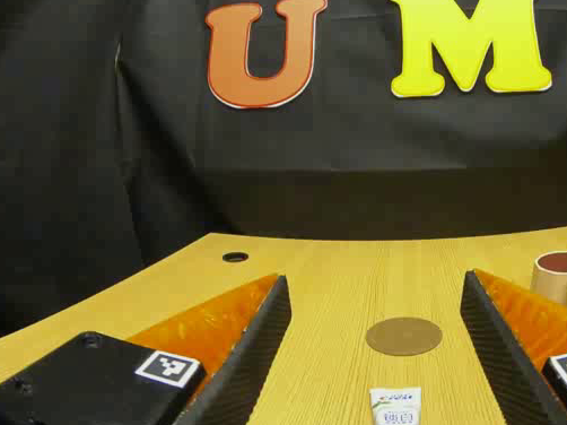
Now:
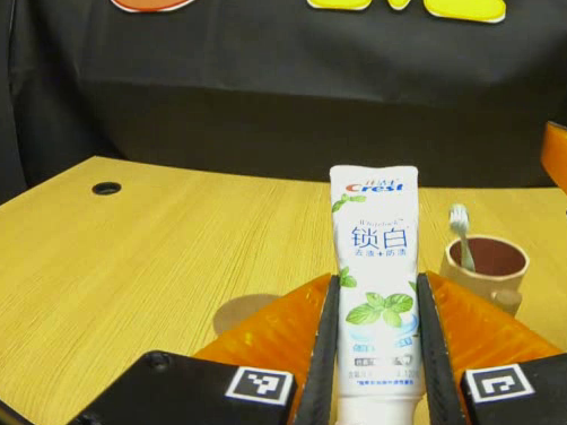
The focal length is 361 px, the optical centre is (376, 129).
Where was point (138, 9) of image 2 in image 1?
[245, 106]
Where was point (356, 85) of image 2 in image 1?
[443, 156]
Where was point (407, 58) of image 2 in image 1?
[480, 130]
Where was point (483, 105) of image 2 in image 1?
[547, 159]
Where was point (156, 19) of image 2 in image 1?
[263, 114]
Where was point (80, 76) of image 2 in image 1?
[194, 162]
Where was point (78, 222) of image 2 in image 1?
[217, 283]
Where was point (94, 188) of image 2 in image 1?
[223, 257]
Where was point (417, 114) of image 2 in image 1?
[495, 174]
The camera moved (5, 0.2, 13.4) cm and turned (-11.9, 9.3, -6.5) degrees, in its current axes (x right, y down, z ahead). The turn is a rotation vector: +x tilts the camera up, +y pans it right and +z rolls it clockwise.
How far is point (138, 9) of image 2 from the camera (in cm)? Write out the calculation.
Match in image 1: (245, 106)
Lens distortion: too large to triangulate
Depth ~ 51.6 cm
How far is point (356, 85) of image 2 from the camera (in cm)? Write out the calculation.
Match in image 1: (443, 156)
Lens distortion: too large to triangulate
Depth ~ 58.5 cm
